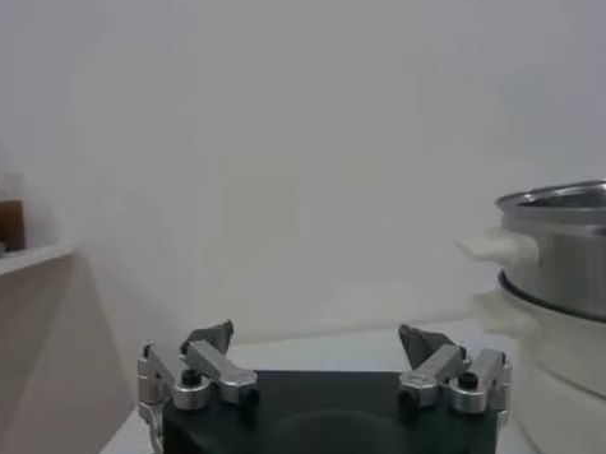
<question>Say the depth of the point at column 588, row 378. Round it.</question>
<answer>29 centimeters</answer>
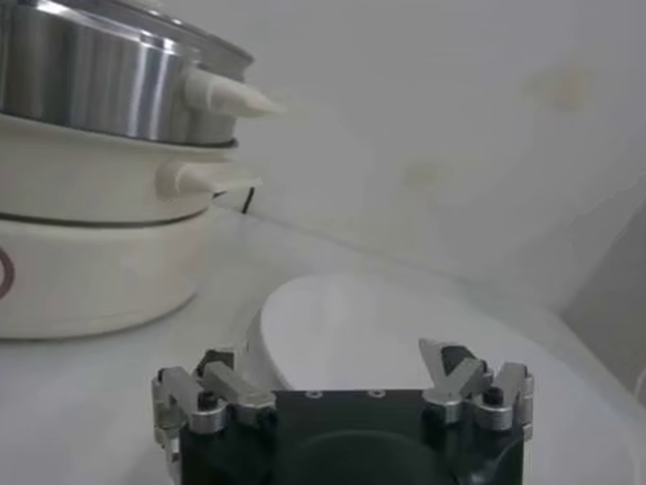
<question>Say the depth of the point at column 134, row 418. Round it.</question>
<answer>26 centimeters</answer>
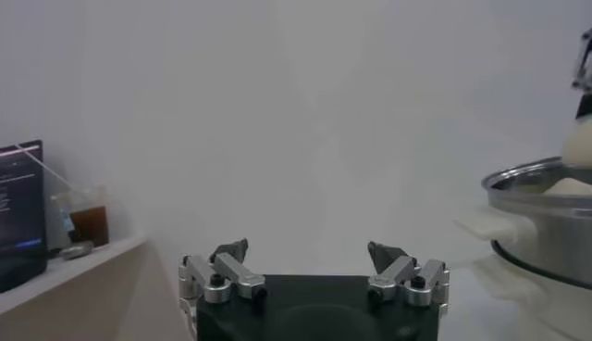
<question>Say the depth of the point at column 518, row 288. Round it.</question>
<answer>28 centimeters</answer>
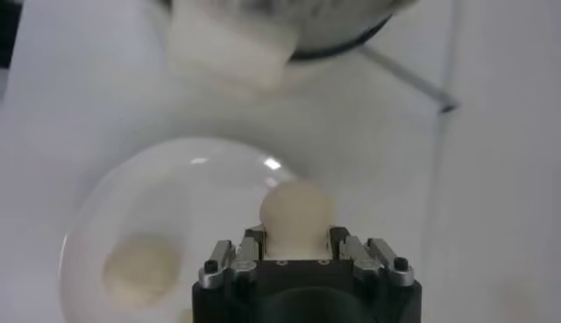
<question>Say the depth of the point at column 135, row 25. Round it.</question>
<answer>34 centimeters</answer>
